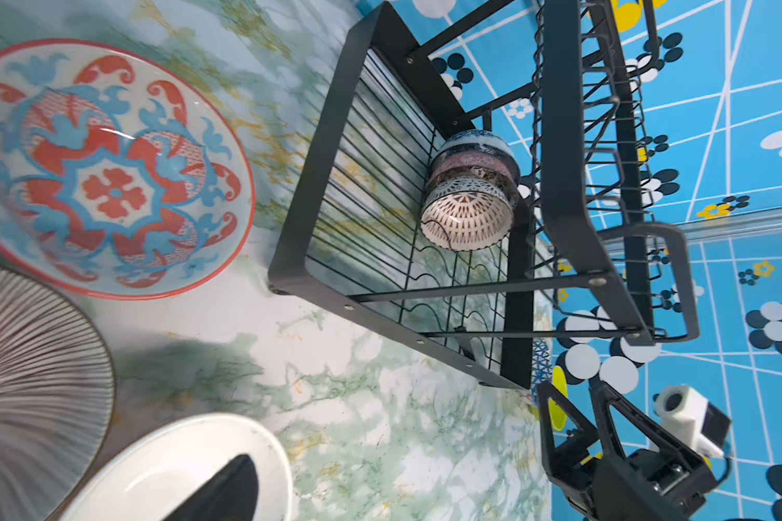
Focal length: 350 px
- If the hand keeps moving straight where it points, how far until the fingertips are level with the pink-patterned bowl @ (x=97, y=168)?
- 15 centimetres.
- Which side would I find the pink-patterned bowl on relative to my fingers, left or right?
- Left.
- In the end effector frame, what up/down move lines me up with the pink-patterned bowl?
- 5 centimetres up.
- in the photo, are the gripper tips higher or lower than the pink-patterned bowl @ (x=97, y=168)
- Lower.
